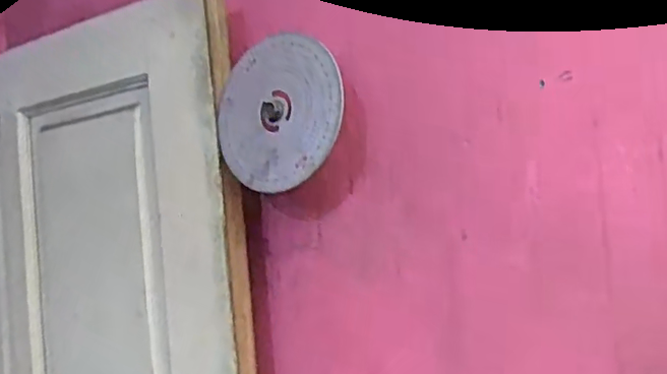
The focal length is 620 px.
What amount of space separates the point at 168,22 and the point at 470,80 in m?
0.348

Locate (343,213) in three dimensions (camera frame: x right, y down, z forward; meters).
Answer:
(0.010, 0.029, 0.668)

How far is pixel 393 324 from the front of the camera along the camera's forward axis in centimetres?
63.9

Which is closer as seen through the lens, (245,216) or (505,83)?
(505,83)

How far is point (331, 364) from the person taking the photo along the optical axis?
2.287 ft

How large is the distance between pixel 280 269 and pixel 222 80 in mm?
229

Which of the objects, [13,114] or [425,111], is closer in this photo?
[425,111]

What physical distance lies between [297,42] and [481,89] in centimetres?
18.8

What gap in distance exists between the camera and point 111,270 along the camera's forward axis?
83.2 cm

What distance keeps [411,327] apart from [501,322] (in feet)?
0.327

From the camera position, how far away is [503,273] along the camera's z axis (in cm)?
56.0

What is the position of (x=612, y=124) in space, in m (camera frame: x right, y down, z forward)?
(0.222, -0.050, 0.492)

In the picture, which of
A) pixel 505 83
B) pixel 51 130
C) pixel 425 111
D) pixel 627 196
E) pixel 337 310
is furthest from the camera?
pixel 51 130

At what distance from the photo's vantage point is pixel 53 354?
2.728ft

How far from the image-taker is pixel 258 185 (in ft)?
2.054

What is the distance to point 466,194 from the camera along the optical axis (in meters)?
0.578

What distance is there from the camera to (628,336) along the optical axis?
49.0 cm

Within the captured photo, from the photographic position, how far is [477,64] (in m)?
0.580

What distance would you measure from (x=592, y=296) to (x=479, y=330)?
0.112 meters

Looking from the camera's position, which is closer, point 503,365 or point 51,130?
point 503,365

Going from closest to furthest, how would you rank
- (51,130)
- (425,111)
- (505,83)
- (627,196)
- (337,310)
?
(627,196)
(505,83)
(425,111)
(337,310)
(51,130)

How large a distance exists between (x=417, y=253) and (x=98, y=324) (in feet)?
1.529

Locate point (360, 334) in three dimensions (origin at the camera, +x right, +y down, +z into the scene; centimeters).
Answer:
(2.9, 15.9, 66.5)
